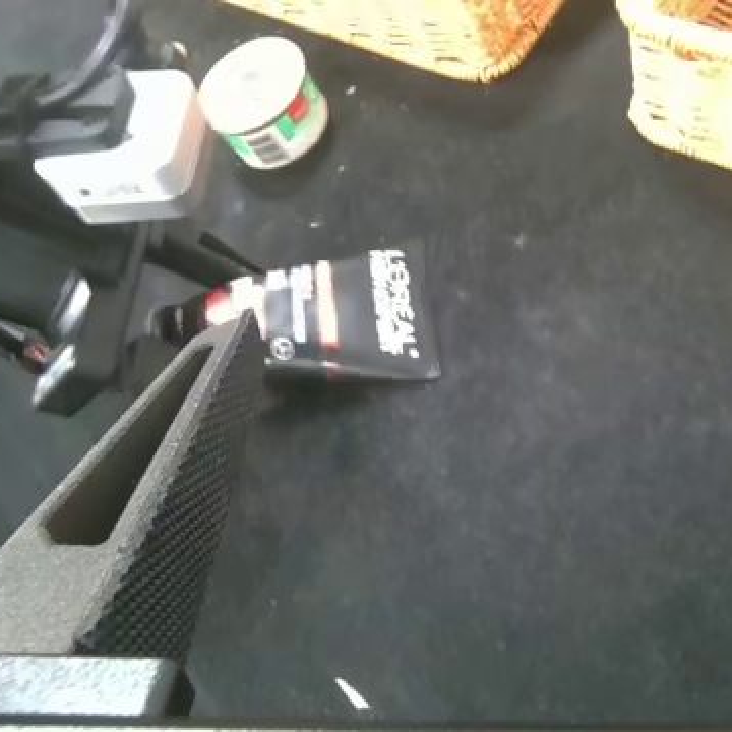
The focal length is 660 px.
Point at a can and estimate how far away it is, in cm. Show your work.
Pixel: (261, 94)
Opposite edges: (236, 47), (291, 158)
Size in the image = sqrt((291 - 236)**2 + (158 - 47)**2) = 124 px
Physical size ~ 7.4 cm
Depth = focal length * physical size / size in the image = 660 * 7.4 / 124 = 39.4 cm
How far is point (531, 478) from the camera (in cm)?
27.5
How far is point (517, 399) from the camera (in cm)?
29.0
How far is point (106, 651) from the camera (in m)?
0.074
